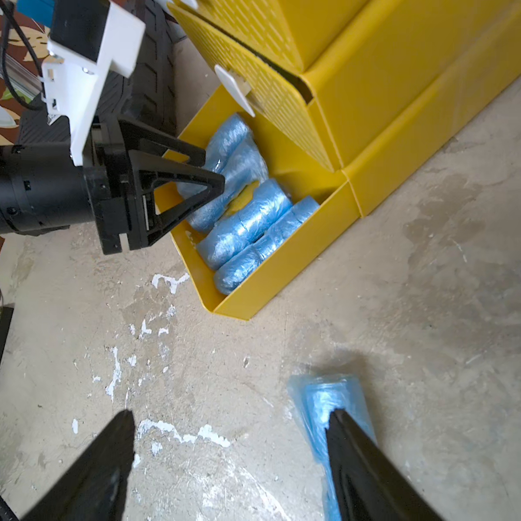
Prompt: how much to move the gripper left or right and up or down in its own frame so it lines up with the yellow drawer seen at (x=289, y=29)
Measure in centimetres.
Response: Right by 2 centimetres, then up by 11 centimetres

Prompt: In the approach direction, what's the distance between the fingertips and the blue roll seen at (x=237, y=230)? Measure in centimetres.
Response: ~19 centimetres

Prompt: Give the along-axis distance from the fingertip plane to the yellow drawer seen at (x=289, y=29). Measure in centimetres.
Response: ~7 centimetres

